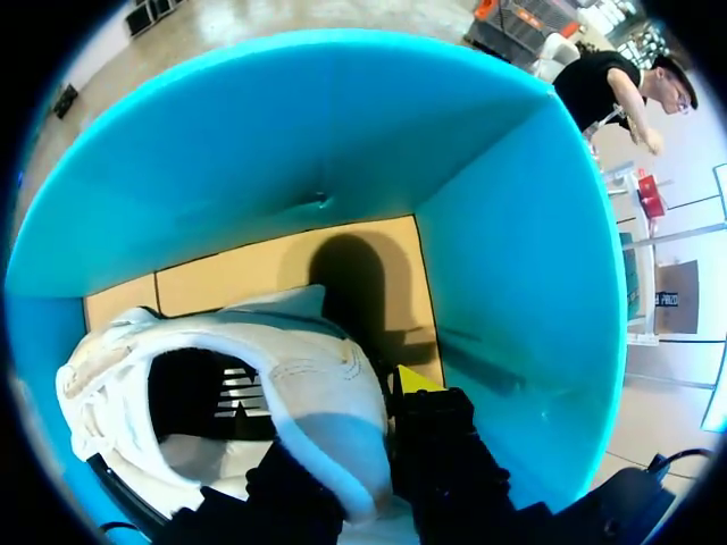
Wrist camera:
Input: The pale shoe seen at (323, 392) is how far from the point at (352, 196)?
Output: 91 mm
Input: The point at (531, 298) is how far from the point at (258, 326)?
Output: 101 mm
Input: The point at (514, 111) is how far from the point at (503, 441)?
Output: 159 mm
